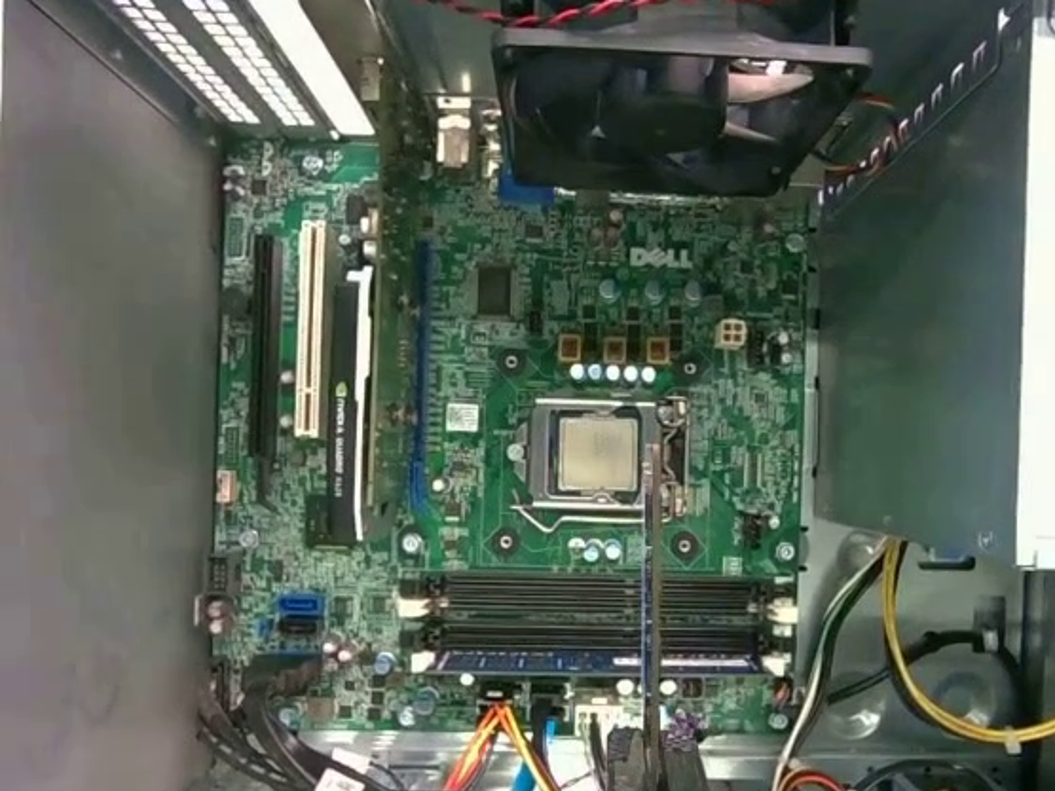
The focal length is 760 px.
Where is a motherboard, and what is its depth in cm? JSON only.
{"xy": [462, 355], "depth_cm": 31.4}
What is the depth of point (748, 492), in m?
0.32
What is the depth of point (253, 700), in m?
0.26
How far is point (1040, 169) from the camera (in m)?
0.18
